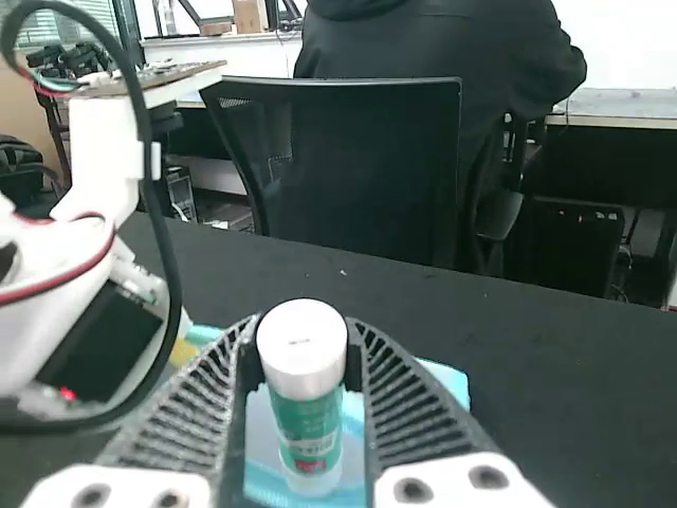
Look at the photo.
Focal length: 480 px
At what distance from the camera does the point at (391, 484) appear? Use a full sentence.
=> The estimated depth of the point at (391, 484) from the camera is 7.4 centimeters.
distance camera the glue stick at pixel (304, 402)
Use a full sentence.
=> In this image, the depth of the glue stick at pixel (304, 402) is roughly 11.9 centimeters.
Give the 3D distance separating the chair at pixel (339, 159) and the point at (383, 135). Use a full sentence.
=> The distance from the chair at pixel (339, 159) to the point at (383, 135) is 9.3 centimeters.
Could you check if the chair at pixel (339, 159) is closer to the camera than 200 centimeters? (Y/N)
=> Y
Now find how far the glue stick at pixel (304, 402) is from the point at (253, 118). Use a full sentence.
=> Measured in 3D, the distance from the point at (253, 118) to the glue stick at pixel (304, 402) is 77.6 centimeters.
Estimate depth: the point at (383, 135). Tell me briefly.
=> The depth at the point at (383, 135) is 71.9 centimeters.
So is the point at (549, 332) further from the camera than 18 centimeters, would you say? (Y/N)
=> Y
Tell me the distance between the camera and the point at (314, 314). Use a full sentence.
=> Looking through the camera, the point at (314, 314) is about 12.1 centimeters away.
